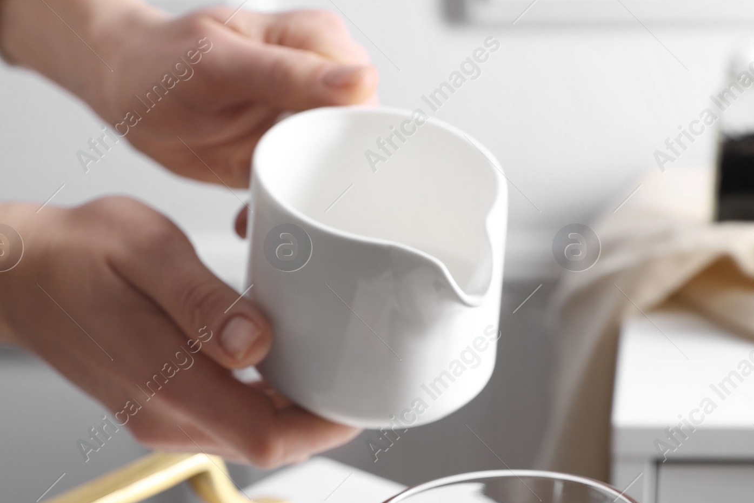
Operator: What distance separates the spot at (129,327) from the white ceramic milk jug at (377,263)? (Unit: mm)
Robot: Around 174 millimetres
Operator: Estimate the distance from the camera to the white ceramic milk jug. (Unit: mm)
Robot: Around 499 millimetres
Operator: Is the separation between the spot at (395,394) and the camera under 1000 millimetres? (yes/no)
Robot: Yes
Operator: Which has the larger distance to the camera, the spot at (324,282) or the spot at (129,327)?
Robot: The spot at (129,327)
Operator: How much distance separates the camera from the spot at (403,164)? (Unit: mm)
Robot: Around 568 millimetres
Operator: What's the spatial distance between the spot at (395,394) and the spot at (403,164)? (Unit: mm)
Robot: Around 79 millimetres
